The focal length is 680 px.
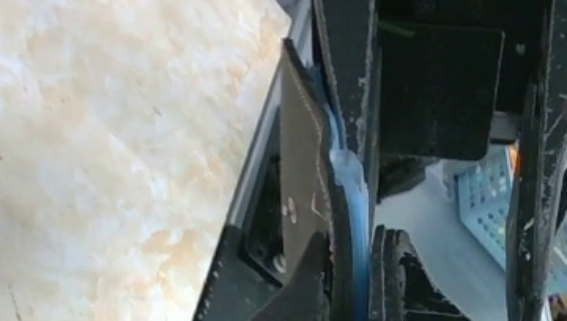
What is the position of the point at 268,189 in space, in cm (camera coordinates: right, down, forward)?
(-1.1, 2.4, 56.3)

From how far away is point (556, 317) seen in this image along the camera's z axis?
3.045 m

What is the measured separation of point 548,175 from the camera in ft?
0.569

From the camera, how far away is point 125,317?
402 millimetres

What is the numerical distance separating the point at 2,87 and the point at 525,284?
33.3cm

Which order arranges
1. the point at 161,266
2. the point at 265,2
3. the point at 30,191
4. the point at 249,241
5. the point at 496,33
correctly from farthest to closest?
the point at 265,2
the point at 249,241
the point at 161,266
the point at 30,191
the point at 496,33

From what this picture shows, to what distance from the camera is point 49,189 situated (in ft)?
1.319

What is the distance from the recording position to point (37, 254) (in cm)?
37.6

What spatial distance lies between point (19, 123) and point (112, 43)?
0.390ft

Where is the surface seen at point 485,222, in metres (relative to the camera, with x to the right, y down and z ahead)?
(0.262, 0.081, 0.857)

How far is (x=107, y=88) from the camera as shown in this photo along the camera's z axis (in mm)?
478

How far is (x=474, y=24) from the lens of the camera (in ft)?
0.680

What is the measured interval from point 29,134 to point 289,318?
34.2 cm

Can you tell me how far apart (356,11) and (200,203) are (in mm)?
327

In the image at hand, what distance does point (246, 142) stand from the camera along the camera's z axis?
581 millimetres

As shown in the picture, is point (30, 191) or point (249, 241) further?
point (249, 241)

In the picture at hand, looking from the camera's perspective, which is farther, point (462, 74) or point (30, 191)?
point (30, 191)

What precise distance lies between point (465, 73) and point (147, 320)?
0.270m

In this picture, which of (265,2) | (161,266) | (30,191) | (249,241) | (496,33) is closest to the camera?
(496,33)

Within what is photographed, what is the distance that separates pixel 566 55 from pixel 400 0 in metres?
0.057

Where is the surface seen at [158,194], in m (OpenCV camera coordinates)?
(-0.082, 0.023, 0.467)

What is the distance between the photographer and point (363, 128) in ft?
0.604
